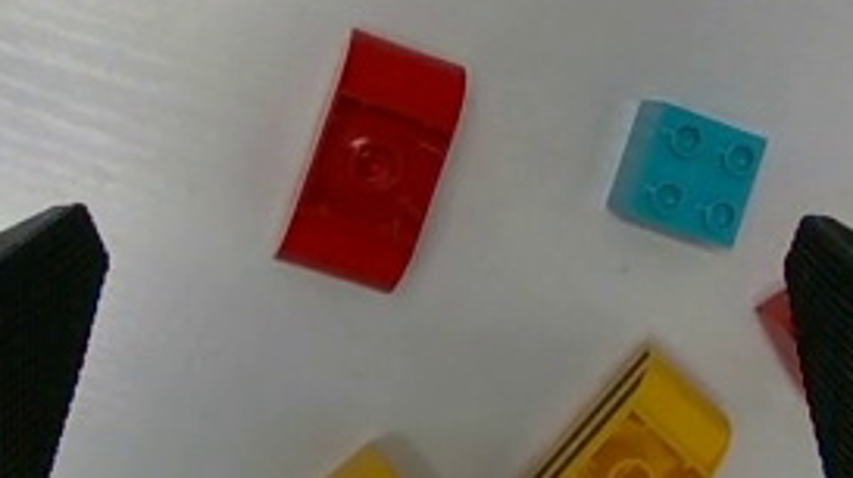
Operator: If paper is unrolled rightward across the image from beyond both, which of the red curved lego at x=373, y=157 or the small cyan lego at x=688, y=173 vanishes under it second?
Robot: the small cyan lego
Operator: Sweeping the small cyan lego at x=688, y=173 farther from the red curved lego at x=373, y=157: fingers go on which side of the small cyan lego at x=688, y=173, left or right, in the camera view?
Robot: left
